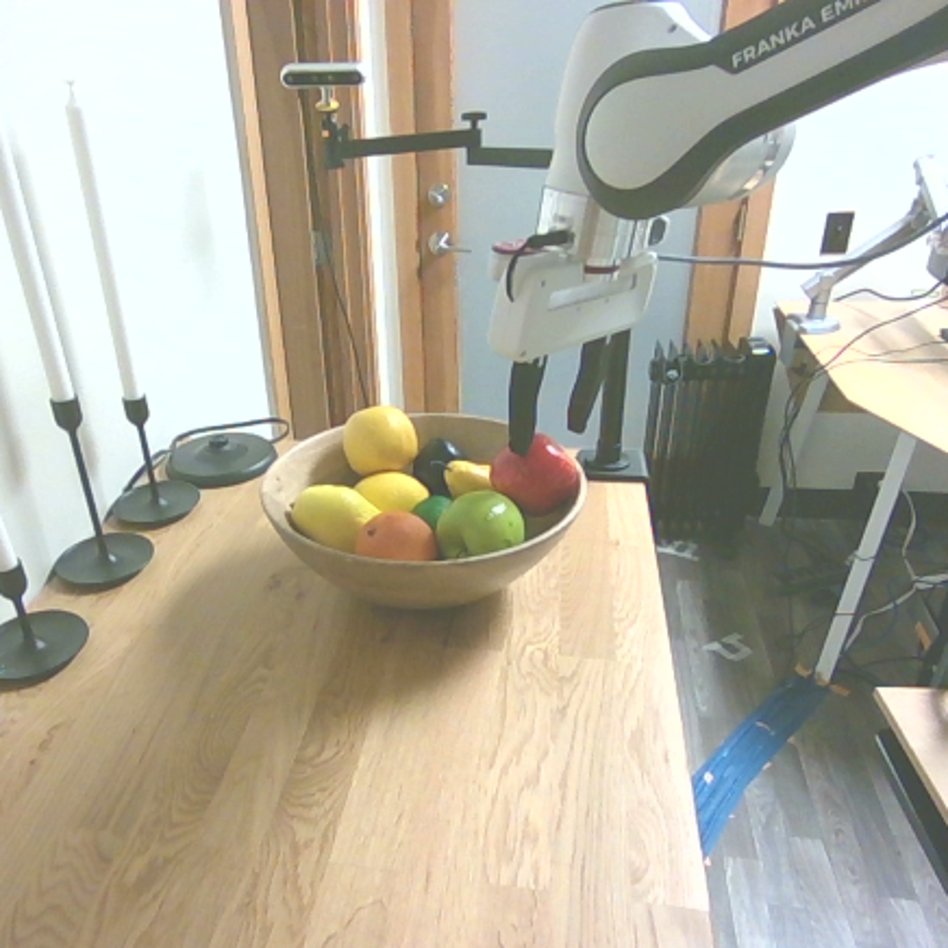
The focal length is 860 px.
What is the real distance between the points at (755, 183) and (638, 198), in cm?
11.7
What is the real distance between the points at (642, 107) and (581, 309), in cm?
20.8
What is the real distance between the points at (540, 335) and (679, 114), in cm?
20.4
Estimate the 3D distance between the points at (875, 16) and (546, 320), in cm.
28.6
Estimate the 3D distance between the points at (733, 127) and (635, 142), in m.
0.06
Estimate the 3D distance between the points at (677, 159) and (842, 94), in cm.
9.0
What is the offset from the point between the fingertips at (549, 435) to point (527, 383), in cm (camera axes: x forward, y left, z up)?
-7.2, 3.4, 3.7
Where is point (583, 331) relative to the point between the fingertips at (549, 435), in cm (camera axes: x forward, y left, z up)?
-6.7, -1.5, 8.3
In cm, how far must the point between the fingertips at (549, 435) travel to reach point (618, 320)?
11.9
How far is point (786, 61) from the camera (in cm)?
47.9
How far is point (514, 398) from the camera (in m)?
0.75
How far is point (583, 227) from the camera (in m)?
0.67
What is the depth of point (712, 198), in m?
0.58
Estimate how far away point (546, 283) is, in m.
0.67
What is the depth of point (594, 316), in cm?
73.7
